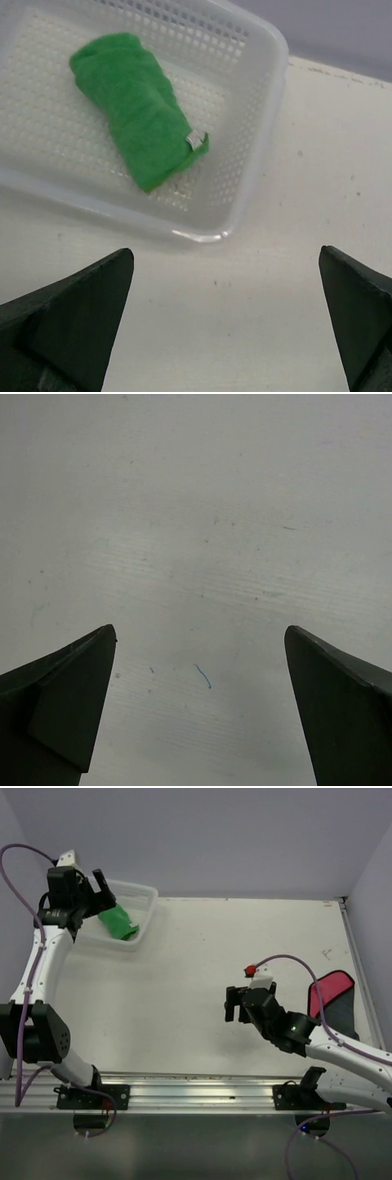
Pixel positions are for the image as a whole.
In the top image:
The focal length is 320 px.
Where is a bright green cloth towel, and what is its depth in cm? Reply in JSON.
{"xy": [137, 110], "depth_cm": 33.2}
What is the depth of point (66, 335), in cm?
8.9
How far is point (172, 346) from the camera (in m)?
0.36
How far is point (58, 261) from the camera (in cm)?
34.2
